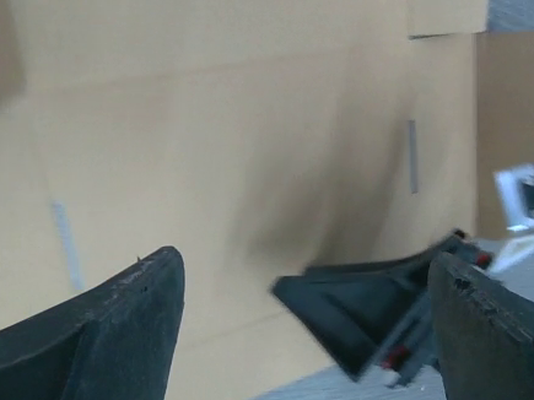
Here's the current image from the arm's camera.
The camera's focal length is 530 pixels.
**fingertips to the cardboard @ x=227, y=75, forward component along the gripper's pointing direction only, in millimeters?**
188 mm

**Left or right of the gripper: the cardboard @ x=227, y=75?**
Left

